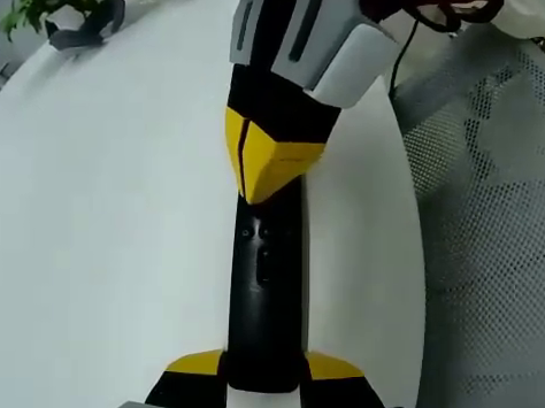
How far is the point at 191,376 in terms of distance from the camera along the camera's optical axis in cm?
6.8

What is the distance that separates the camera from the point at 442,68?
15.2cm

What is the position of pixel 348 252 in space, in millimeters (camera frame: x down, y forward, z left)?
(29, 141, -47)

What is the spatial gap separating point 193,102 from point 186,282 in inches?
6.00

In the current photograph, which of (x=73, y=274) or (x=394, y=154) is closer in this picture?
(x=73, y=274)

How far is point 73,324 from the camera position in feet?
0.370

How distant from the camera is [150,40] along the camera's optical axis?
0.268 m

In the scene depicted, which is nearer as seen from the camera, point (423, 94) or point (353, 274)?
point (353, 274)

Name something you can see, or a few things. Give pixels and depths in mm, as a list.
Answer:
- slim black remote [266,281]: 121 mm
- white table [93,235]: 142 mm

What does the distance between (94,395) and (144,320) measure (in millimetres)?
79

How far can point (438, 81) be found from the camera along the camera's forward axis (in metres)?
0.159

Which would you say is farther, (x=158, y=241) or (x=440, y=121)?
(x=440, y=121)

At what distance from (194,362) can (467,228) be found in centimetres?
19.6

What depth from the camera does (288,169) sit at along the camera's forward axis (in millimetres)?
100

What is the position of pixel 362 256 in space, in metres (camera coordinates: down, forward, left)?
(0.031, 0.140, -0.056)

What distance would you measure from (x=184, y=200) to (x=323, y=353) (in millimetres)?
129

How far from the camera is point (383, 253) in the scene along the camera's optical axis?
5.53 inches

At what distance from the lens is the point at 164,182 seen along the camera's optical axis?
16.1cm
